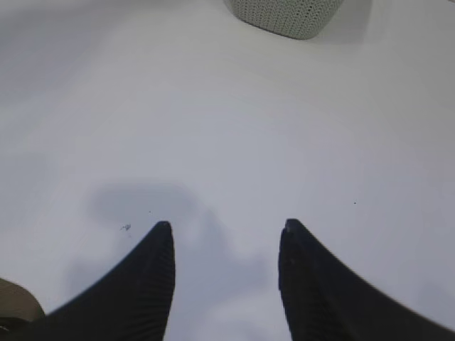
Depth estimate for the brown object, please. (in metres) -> Roughly 0.275m
